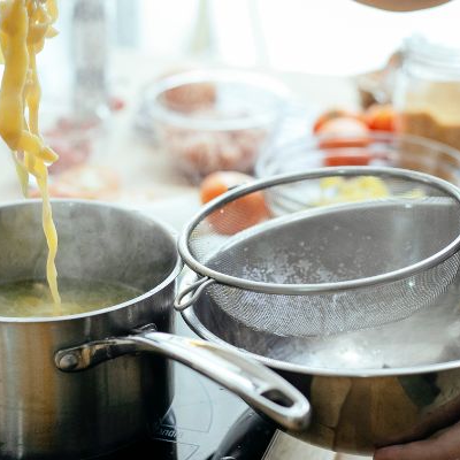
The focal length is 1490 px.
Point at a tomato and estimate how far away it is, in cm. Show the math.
Pixel: (236, 208)
Edges: (205, 177), (254, 224)
Apparent span = √((254 − 205)² + (224 − 177)²) = 68 px
True span ≈ 5.0 cm
Depth = focal length × true span ÷ apparent span = 1490 × 5.0 ÷ 68 = 109.6 cm
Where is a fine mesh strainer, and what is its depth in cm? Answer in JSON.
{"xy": [337, 250], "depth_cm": 107.4}
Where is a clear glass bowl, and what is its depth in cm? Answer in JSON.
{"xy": [372, 155], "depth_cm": 145.6}
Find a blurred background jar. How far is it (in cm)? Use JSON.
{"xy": [453, 96], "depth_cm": 142.0}
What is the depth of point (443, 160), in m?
1.41
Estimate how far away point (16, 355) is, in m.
0.88
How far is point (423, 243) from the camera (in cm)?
106.7
